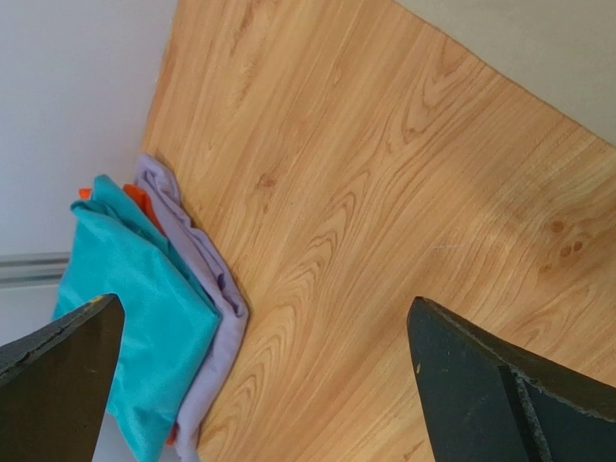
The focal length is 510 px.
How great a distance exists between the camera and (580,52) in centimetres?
21.2

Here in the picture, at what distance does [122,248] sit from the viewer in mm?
442

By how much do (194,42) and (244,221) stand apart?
0.619 ft

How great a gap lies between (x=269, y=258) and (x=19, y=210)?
14.56 inches

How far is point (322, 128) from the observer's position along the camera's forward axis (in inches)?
13.36

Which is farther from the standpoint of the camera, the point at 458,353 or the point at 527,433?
the point at 458,353

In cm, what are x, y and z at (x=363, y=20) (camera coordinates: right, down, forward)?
(3.1, -12.3, 30.6)

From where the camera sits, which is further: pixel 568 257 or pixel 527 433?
pixel 568 257

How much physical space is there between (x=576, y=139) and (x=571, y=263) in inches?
1.97

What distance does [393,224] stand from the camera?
29.3cm

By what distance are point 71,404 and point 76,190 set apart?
55.5 centimetres

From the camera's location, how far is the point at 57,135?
1.778 feet

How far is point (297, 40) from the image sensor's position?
0.356 m

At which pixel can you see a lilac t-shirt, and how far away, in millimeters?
(232, 326), 406 millimeters

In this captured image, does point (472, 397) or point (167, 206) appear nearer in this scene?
point (472, 397)

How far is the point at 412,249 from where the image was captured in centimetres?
28.3

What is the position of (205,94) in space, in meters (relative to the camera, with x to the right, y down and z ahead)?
(-0.094, -0.125, 0.466)

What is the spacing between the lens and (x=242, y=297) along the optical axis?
0.425 m

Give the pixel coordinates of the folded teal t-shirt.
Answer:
(141, 326)
